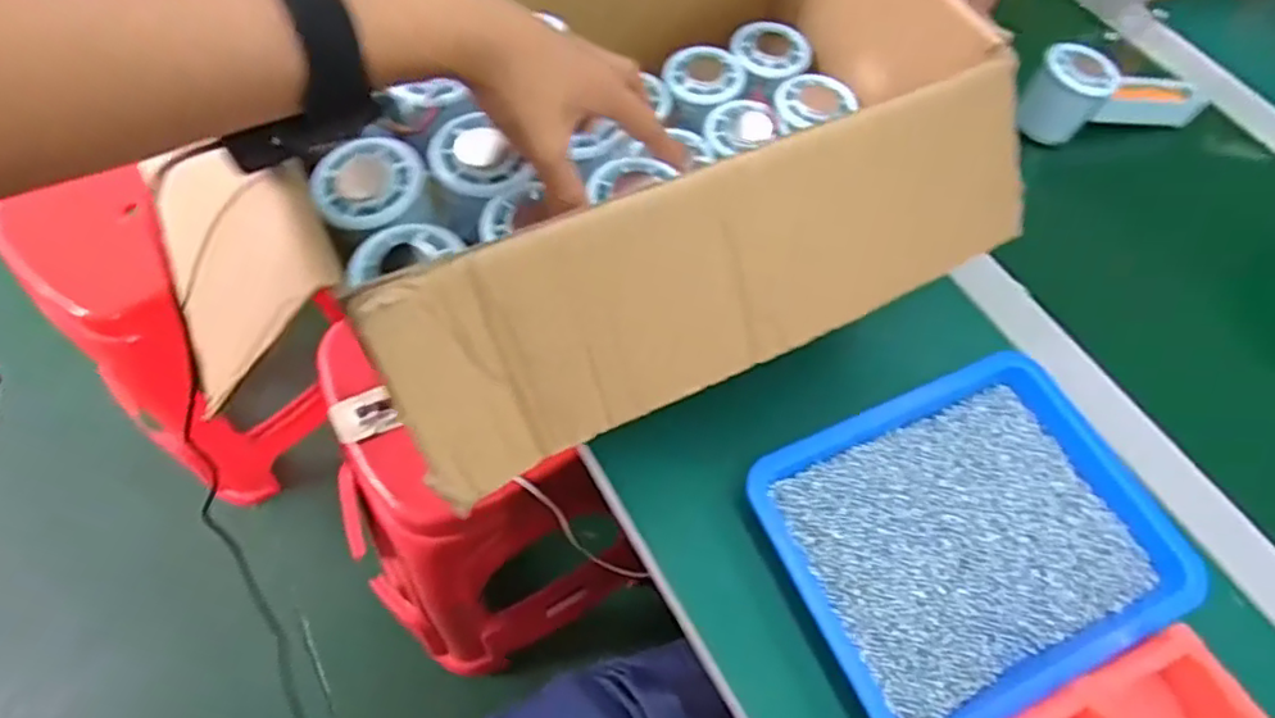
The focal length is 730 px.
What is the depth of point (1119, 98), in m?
0.592
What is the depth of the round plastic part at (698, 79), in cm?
53.5
